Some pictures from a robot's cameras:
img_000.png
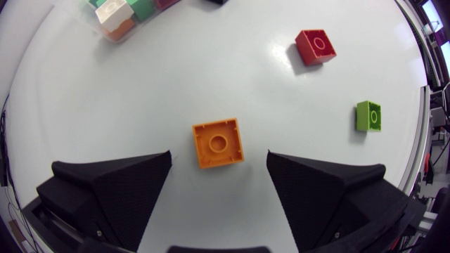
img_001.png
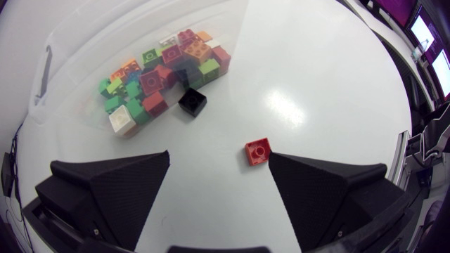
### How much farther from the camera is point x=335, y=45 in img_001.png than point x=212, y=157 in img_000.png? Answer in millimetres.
215 mm.

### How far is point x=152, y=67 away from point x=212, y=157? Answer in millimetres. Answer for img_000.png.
Approx. 100 mm.

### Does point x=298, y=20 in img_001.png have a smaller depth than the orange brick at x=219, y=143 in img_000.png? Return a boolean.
False

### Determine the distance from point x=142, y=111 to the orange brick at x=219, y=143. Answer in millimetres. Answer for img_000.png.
Approx. 76 mm.

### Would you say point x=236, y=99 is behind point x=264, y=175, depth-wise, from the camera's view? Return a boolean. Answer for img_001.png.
True

